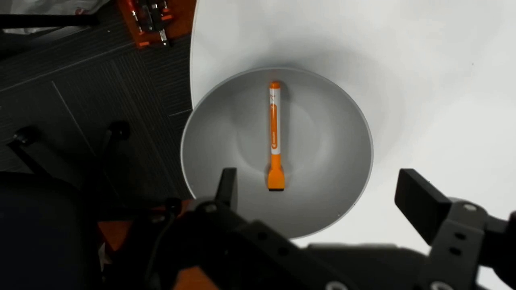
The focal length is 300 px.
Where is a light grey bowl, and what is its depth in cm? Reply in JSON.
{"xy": [334, 153], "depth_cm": 31.4}
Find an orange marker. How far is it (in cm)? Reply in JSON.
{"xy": [275, 129], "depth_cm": 30.9}
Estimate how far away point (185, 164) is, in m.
0.263
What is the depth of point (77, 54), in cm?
101.1
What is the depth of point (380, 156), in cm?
32.9
